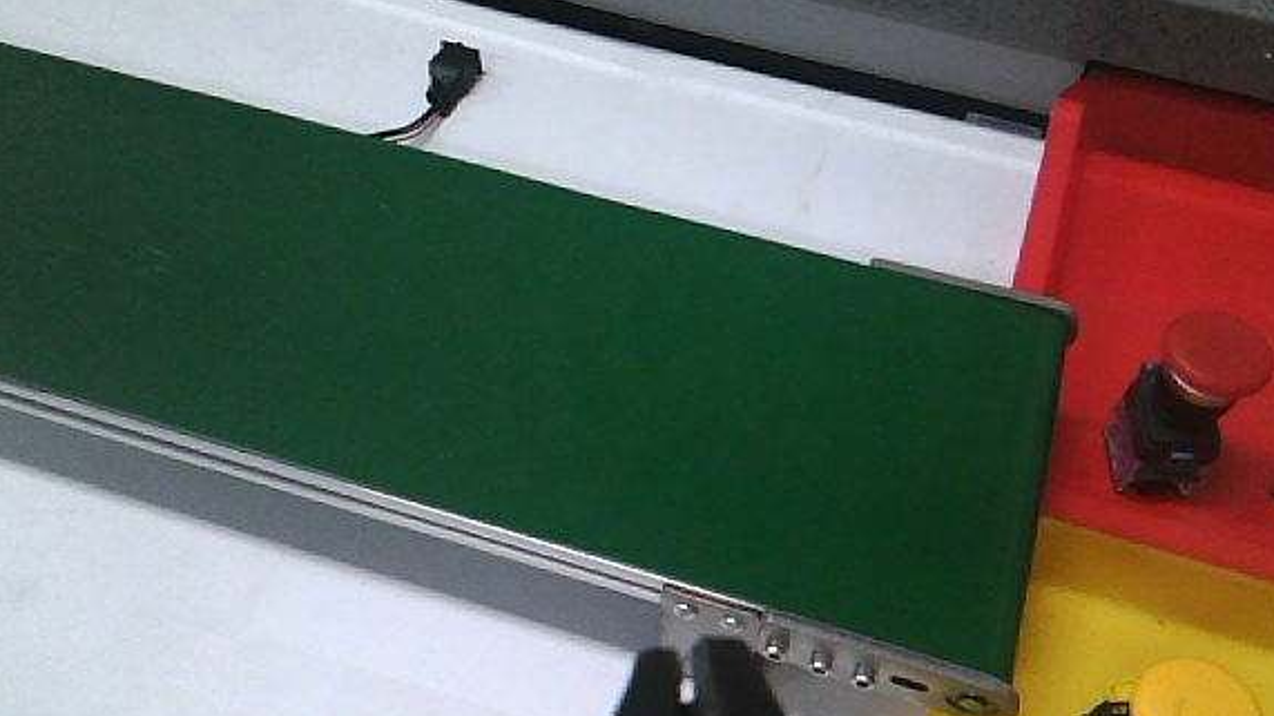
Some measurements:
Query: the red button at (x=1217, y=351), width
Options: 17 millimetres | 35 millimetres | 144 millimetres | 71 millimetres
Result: 35 millimetres
